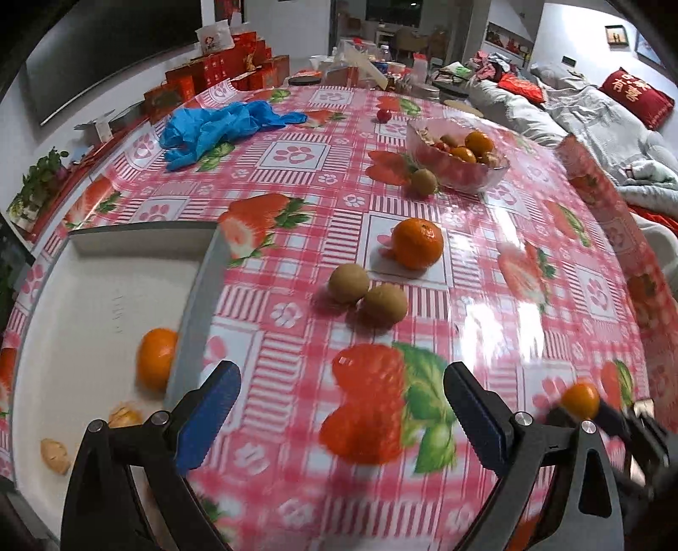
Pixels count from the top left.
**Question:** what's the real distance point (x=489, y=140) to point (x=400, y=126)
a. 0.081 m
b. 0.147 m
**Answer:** b

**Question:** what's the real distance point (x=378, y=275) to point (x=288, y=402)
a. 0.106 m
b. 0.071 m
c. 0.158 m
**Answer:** a

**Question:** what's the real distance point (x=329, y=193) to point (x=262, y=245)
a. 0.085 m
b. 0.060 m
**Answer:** a

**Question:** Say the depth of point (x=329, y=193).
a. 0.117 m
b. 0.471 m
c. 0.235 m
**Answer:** c

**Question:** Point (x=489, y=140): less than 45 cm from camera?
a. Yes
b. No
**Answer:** a

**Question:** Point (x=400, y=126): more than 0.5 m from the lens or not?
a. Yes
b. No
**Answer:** b

